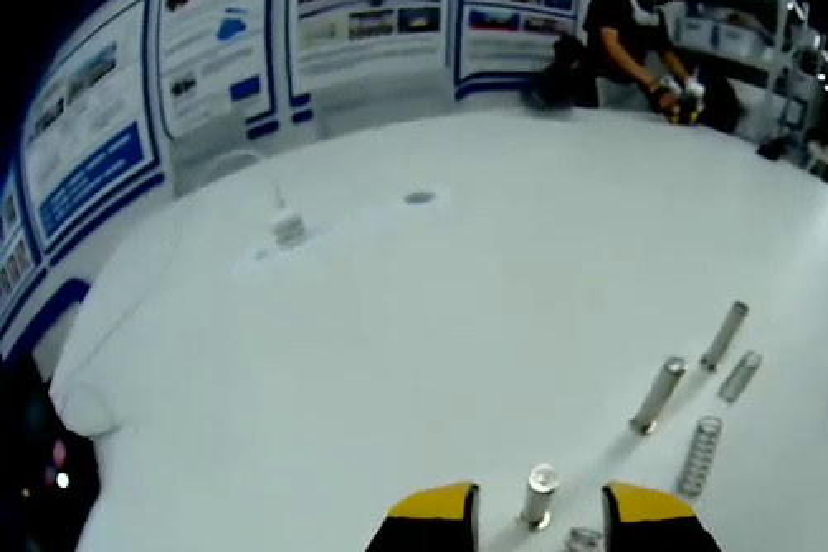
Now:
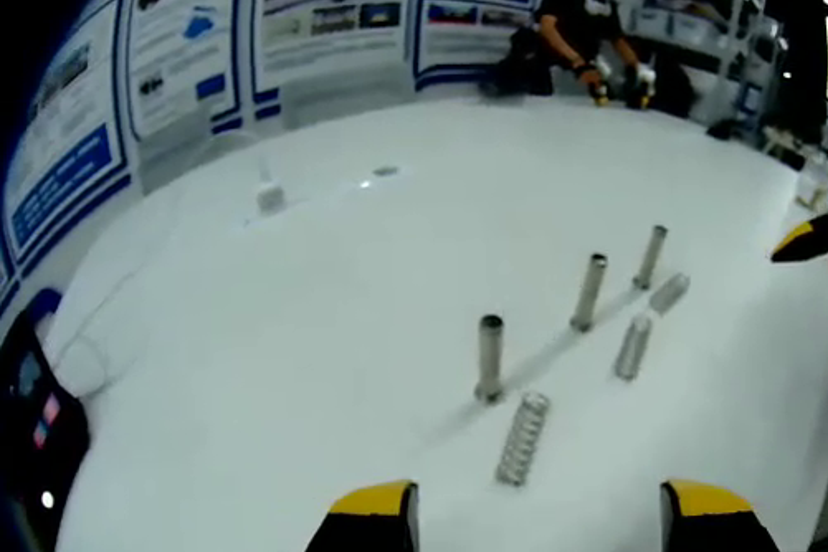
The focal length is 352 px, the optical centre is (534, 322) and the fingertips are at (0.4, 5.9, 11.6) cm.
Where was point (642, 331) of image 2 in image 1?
[710, 433]
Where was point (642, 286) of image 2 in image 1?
[709, 367]
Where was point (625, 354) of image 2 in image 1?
[691, 464]
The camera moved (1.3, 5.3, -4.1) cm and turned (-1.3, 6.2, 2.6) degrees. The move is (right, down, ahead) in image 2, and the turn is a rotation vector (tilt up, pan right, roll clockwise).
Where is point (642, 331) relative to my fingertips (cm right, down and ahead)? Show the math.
Match in image 1: (710, 433)
Lens distortion: too large to triangulate
Depth ≈ 24.0 cm
Right of the camera ≈ 7.6 cm
Down from the camera ≈ 0.7 cm
From the fingertips = (right, down, depth) − fingertips = (7.6, 0.7, 24.0) − (0.4, 5.9, 11.6) = (7.2, -5.2, 12.4) cm
Between the fingers? no
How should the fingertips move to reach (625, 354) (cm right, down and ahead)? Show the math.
Match in image 1: (691, 464)
Lens distortion: too large to triangulate
Depth ≈ 22.5 cm
Right of the camera ≈ 6.0 cm
Down from the camera ≈ 2.1 cm
From the fingertips = (right, down, depth) − fingertips = (6.0, 2.1, 22.5) − (0.4, 5.9, 11.6) = (5.6, -3.8, 10.9) cm
Between the fingers? no
